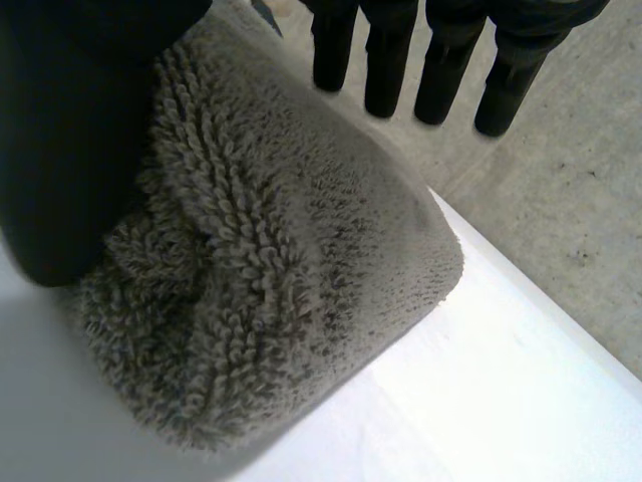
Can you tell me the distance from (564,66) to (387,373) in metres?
0.609

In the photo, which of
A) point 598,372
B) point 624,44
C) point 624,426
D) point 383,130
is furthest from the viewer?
point 383,130

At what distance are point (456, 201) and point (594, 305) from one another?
0.816 ft

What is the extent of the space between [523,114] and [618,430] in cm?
46.3

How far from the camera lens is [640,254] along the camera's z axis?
1.752ft

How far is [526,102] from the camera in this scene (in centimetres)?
59.9

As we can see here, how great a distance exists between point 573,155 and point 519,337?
0.393m

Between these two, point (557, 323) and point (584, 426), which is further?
point (557, 323)

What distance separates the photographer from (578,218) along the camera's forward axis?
570 mm

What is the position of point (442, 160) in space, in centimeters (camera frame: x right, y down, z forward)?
(21.2, -13.1, 66.8)

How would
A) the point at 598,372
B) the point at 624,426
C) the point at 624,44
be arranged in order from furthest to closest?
the point at 624,44 > the point at 598,372 > the point at 624,426

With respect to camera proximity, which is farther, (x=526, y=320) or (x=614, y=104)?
(x=614, y=104)

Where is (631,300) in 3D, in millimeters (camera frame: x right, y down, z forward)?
(434, 87, 541)

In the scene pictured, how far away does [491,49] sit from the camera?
0.621m

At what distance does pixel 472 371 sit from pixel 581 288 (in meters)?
0.470

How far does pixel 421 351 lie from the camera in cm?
19.2

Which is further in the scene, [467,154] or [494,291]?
[467,154]

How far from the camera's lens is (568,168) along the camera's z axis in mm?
573

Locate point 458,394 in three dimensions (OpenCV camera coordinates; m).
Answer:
(0.066, 0.073, 0.183)

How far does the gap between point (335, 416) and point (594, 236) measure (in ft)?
1.926

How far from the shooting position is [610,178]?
0.548m

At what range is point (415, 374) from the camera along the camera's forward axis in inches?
6.82

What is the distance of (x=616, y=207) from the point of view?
0.545 metres
